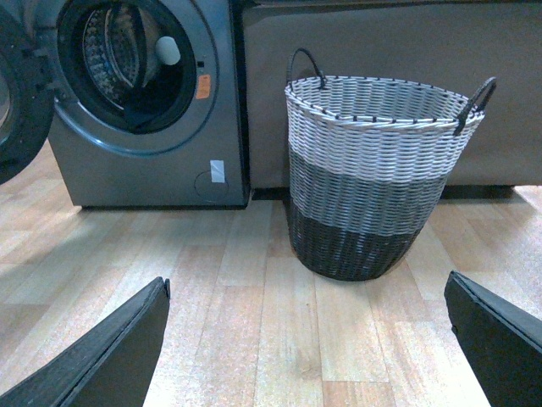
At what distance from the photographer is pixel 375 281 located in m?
0.867

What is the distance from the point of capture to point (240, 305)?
0.806 meters

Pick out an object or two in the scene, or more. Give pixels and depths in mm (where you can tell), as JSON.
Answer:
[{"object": "washing machine", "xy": [145, 102]}, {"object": "basket", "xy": [373, 170], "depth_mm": 677}]

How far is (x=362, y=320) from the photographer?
2.514 ft

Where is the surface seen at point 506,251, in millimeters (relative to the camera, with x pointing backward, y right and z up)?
(-952, 669, -125)

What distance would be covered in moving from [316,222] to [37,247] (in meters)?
0.838

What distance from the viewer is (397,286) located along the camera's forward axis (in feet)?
2.810

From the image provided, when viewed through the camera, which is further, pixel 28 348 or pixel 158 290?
pixel 28 348

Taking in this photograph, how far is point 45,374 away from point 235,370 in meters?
0.651

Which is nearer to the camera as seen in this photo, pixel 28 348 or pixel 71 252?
pixel 28 348

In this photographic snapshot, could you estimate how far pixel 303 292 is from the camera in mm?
843

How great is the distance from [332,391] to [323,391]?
0.017 m

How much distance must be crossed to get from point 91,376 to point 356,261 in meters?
0.785

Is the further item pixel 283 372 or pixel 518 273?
pixel 518 273

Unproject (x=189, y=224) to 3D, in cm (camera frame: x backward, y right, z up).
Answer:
(-108.1, -26.3, -5.3)

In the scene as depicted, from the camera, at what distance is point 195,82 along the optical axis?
0.863 meters

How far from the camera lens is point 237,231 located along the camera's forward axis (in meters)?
1.052

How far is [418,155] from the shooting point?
2.138ft
